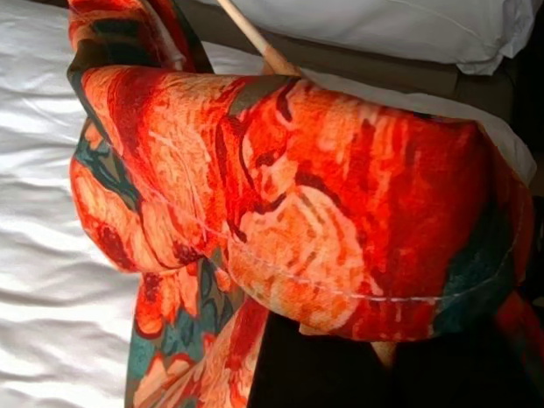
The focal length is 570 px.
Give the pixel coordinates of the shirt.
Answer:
(311, 208)

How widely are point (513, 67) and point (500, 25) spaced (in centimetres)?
16.5

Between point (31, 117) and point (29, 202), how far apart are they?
5.34 inches

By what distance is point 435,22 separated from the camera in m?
1.12

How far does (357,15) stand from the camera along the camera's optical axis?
1178mm

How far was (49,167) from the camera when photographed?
640 millimetres

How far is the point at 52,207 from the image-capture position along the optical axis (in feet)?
1.99

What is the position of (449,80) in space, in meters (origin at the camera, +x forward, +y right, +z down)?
(1.209, 0.387, -0.271)

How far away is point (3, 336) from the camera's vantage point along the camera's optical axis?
0.52m

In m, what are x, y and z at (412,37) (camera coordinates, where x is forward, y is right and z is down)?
(1.163, 0.293, -0.350)

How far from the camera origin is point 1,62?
0.76 m

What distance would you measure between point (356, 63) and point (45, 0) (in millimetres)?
784

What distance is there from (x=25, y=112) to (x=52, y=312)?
286 mm

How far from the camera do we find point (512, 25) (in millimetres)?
1063

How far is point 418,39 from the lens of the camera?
116.4 centimetres
